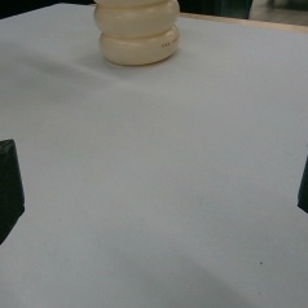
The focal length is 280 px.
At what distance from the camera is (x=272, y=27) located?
416mm

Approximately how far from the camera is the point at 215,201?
169 mm

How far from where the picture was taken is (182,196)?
174 millimetres

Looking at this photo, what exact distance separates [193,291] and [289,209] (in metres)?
0.074

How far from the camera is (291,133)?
21.5cm

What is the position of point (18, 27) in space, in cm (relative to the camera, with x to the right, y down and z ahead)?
(-26.3, -24.6, 53.2)

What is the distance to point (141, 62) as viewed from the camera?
332 mm

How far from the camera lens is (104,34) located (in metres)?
0.341

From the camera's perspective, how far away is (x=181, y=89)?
0.283 m

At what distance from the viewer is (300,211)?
15.9 centimetres

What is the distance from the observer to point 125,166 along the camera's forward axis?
0.655 feet

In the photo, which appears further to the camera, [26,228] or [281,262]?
[26,228]

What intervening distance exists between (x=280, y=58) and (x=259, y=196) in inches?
8.61

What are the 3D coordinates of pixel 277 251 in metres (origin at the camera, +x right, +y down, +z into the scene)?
(0.061, 0.048, 0.141)

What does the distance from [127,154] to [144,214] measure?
0.058 m

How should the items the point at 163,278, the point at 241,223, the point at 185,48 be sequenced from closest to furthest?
the point at 163,278, the point at 241,223, the point at 185,48

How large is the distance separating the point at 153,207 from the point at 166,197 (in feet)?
0.036

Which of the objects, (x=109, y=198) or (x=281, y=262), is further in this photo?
(x=109, y=198)

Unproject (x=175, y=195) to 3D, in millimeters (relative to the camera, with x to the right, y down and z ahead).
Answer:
(13, 25, 175)

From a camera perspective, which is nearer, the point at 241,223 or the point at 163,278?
the point at 163,278

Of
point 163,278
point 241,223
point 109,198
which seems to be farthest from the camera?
point 109,198

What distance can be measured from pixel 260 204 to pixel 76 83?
0.238 m

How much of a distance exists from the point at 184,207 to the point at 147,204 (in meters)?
0.022
